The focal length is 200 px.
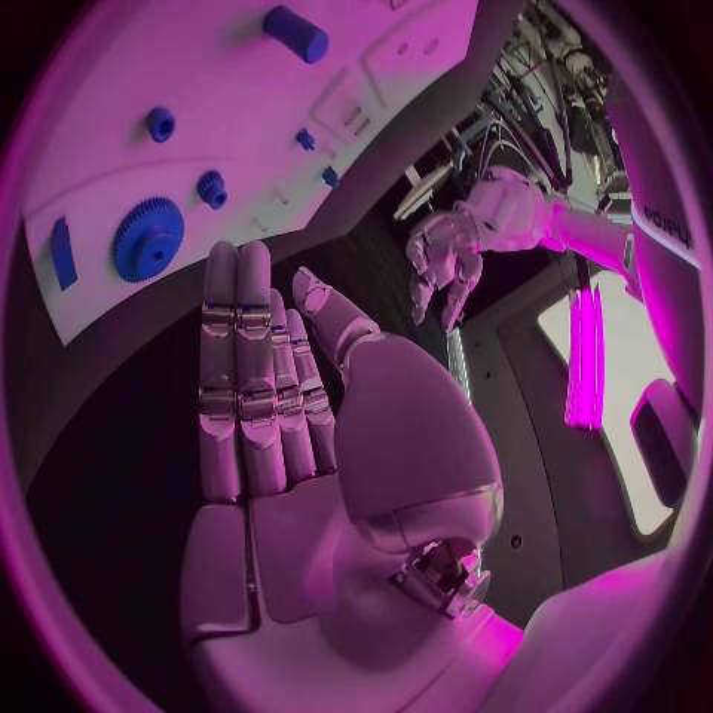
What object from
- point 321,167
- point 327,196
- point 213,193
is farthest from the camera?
point 327,196

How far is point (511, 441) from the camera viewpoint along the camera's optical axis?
119.3 centimetres

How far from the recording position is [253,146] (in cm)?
12.0

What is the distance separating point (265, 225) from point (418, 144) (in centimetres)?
44.1

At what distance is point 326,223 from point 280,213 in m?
0.239

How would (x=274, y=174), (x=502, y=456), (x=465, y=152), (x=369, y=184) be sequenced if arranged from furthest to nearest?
(x=502, y=456) → (x=465, y=152) → (x=369, y=184) → (x=274, y=174)

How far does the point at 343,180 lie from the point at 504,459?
1.667 m

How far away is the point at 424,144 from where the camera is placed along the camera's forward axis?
42.2 centimetres

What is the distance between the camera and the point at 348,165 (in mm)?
279

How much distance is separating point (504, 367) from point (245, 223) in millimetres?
2275

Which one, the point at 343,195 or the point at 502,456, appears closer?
the point at 343,195

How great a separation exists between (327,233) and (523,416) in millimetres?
1751

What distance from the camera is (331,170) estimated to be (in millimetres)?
243

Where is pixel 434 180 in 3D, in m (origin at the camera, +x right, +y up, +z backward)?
(0.608, 1.034, -1.177)

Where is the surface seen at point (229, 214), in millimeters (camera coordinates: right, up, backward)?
(-128, 119, -167)

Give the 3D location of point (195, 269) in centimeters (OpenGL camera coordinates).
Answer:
(-19.1, 8.5, -19.2)

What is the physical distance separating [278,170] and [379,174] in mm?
358

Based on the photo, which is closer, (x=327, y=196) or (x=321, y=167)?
(x=321, y=167)

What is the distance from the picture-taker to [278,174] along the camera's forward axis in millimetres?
178

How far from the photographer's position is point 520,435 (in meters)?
1.163

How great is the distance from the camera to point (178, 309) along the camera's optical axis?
0.707 feet

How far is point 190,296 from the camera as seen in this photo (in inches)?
8.76

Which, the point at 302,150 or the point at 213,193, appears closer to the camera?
the point at 213,193
